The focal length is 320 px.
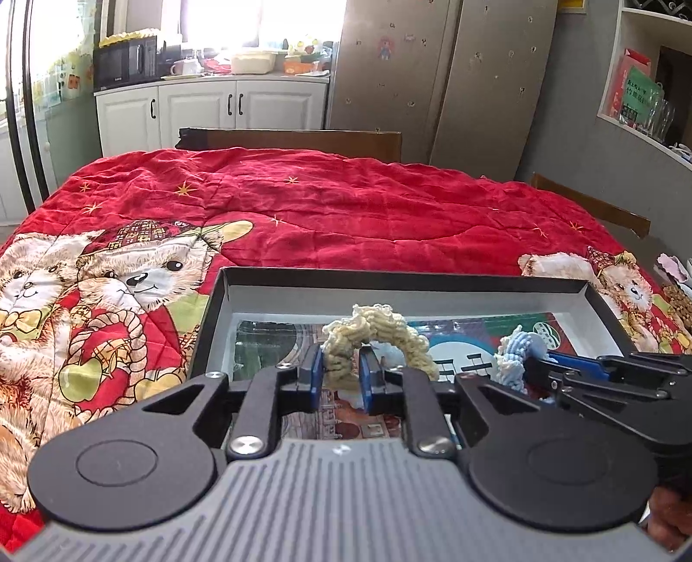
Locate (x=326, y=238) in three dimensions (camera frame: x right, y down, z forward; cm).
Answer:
(-1.5, -3.4, 30.0)

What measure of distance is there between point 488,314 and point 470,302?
0.071 feet

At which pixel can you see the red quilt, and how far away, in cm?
(346,208), 35.2 cm

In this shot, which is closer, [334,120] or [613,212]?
[613,212]

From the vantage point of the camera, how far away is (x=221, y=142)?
0.561 m

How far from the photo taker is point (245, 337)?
19.1 cm

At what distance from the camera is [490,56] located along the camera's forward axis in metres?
0.993

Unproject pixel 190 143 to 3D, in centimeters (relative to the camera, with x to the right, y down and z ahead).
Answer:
(-30.2, -26.0, 55.0)

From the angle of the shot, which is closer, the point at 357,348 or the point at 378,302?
the point at 357,348

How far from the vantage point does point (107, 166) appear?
372 mm

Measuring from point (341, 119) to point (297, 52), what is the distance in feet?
2.238

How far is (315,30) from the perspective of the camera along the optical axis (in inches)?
57.48

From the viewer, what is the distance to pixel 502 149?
1.255 m

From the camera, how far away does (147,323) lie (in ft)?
0.642

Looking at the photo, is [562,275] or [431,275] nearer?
[431,275]

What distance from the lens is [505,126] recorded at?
1.190 metres

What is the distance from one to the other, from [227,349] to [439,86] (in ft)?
4.240

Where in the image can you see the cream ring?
(376,334)

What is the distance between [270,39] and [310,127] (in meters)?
0.687
